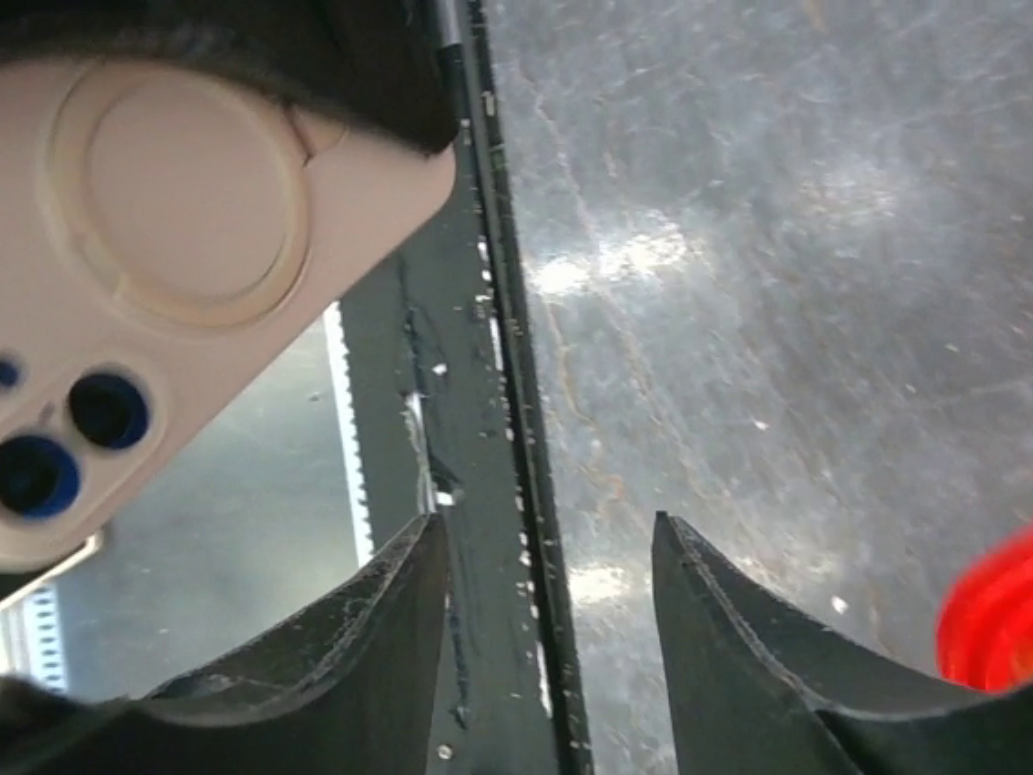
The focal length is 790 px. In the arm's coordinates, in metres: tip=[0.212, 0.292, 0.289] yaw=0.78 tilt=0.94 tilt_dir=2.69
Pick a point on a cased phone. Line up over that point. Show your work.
Cased phone: at (82, 232)
Going straight down, the gripper lands at: (783, 461)
Error right in the picture ≈ -0.072 m
Error up in the picture ≈ 0.056 m
Picture right, in the arm's axes = (cos(yaw), sin(yaw)) = (cos(0.78), sin(0.78)) = (0.711, 0.703)
Picture up, in the arm's axes = (-sin(yaw), cos(yaw)) = (-0.703, 0.711)
Move = error right × picture right + error up × picture up = -0.072 × (0.711, 0.703) + 0.056 × (-0.703, 0.711) = (-0.091, -0.011) m
New position = tip + move = (0.212, 0.292) + (-0.091, -0.011) = (0.121, 0.281) m
Length of the move = √((-0.091)² + (-0.011)²) = 0.092 m
Lined up already (within 0.02 m)? 0.092 ≥ 0.02, so no
